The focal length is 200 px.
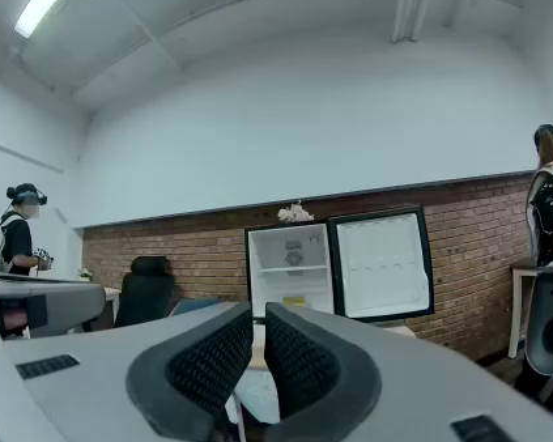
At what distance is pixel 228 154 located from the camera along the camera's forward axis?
1457 millimetres

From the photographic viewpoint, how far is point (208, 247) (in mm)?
1540

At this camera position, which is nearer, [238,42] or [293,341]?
[293,341]

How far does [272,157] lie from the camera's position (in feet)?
4.536

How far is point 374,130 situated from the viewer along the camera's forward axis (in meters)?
1.258

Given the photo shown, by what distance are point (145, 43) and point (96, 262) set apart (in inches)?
102.39

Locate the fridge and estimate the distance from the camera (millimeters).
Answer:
[292, 270], 1151 millimeters

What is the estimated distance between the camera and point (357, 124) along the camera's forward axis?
1286mm

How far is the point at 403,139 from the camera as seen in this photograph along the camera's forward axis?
47.65 inches

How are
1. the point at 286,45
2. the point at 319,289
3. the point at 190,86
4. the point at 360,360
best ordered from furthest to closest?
the point at 190,86 → the point at 286,45 → the point at 319,289 → the point at 360,360

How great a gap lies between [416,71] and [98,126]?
149.31 inches

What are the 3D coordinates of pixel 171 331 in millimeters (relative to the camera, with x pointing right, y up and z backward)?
(-41, -45, -68)

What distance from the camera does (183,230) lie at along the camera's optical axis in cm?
160.9

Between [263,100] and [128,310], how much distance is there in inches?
81.71

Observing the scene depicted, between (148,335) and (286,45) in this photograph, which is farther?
(286,45)

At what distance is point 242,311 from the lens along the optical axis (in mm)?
94

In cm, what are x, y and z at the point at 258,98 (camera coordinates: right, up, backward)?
(-14.1, 102.5, -147.5)

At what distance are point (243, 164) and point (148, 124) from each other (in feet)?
4.271

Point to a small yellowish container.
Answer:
[294, 301]
